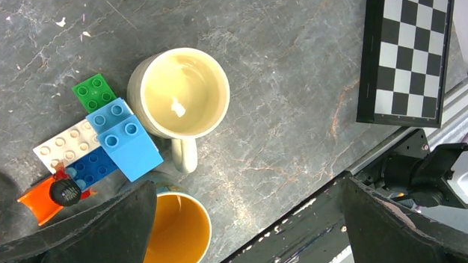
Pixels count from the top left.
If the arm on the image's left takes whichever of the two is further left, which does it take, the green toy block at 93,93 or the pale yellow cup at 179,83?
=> The green toy block.
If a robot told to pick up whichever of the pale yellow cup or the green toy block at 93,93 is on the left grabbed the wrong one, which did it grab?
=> The pale yellow cup.
